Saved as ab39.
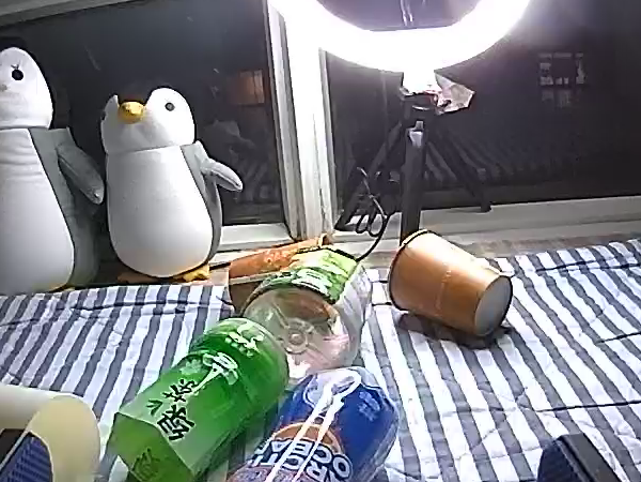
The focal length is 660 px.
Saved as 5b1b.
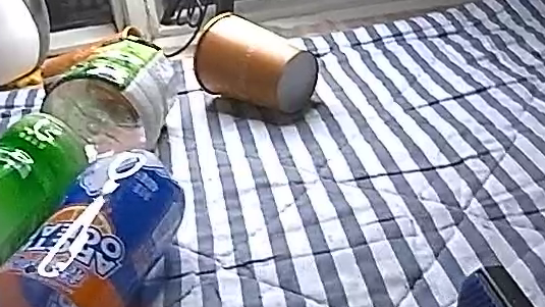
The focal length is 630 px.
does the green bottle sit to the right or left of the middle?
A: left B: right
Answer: A
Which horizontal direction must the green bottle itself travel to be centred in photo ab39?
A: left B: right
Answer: B
